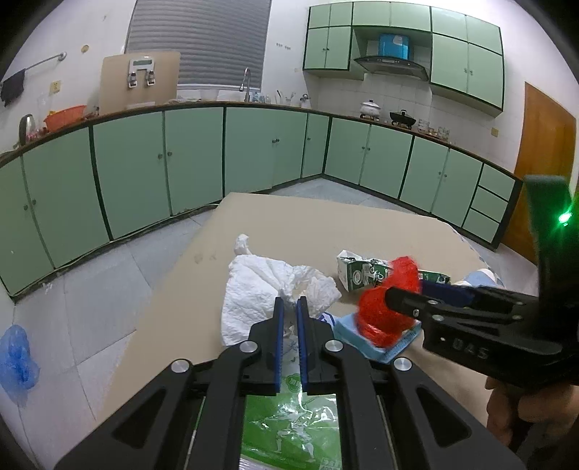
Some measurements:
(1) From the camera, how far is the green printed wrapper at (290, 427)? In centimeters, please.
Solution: 11.6 cm
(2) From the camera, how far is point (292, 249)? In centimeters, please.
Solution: 31.8 cm
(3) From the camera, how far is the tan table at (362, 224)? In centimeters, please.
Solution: 40.7 cm
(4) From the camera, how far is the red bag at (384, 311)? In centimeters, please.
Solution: 15.6 cm
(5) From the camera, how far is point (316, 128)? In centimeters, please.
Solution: 199.2 cm
